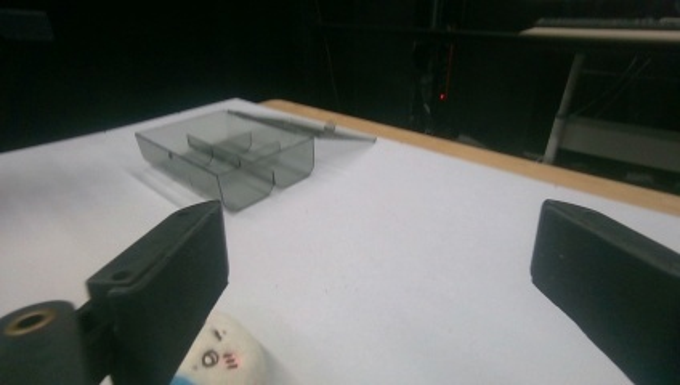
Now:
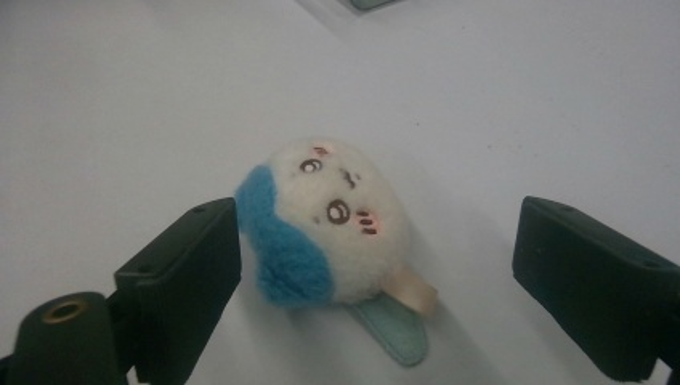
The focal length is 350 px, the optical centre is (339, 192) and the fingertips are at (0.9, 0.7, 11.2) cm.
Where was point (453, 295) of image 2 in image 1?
out of view
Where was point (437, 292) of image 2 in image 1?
out of view
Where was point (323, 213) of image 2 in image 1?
[199, 362]
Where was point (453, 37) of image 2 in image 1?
[299, 219]
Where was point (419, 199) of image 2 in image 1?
[278, 338]
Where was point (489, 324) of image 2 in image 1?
out of view
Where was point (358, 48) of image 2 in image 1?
[233, 239]
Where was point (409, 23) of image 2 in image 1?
[270, 214]
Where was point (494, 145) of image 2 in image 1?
[329, 288]
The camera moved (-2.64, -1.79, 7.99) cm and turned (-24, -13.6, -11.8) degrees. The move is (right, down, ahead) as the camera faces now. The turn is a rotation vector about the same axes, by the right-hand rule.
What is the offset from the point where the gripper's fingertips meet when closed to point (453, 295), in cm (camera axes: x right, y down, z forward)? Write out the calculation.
Same point in image 1: out of view, so can't triangulate
Depth by eye ≈ 12.5 cm
Right of the camera = (x - centre x) * depth / focal length = (453 - 339) * 12.5 / 350 = 4.1 cm
Down from the camera = (y - centre y) * depth / focal length = (295 - 192) * 12.5 / 350 = 3.7 cm
From the fingertips = (right, down, depth) - fingertips = (4.1, 3.7, 12.5) - (0.9, 0.7, 11.2) = (3.2, 3.0, 1.3) cm
If I closed now, would that point be between the fingertips? no
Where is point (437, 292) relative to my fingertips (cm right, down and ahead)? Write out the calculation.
Same point in image 1: out of view, so can't triangulate
Depth by eye ≈ 11.8 cm
Right of the camera = (x - centre x) * depth / focal length = (437 - 339) * 11.8 / 350 = 3.3 cm
Down from the camera = (y - centre y) * depth / focal length = (292 - 192) * 11.8 / 350 = 3.4 cm
From the fingertips = (right, down, depth) - fingertips = (3.3, 3.4, 11.8) - (0.9, 0.7, 11.2) = (2.4, 2.7, 0.6) cm
If I closed now, would that point be between the fingertips? no
